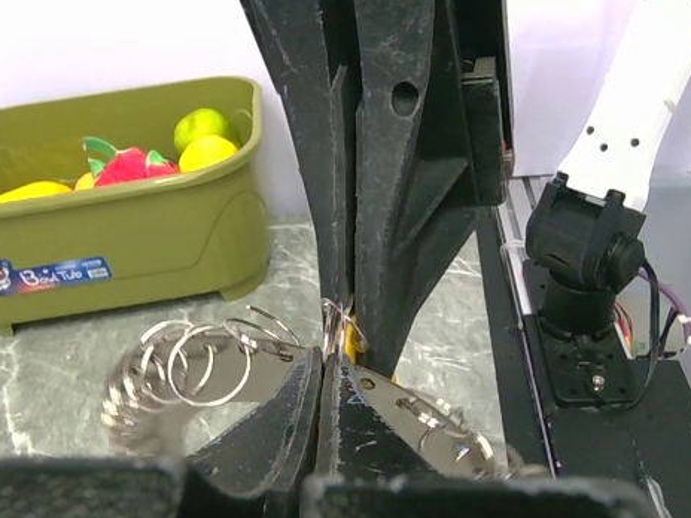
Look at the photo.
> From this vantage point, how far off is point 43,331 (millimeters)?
around 642 mm
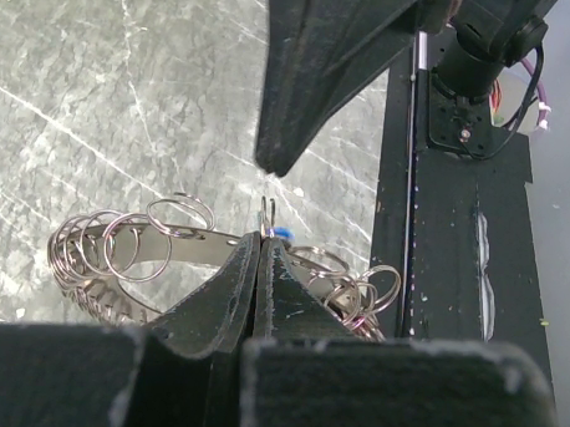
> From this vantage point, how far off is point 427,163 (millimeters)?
around 487 mm
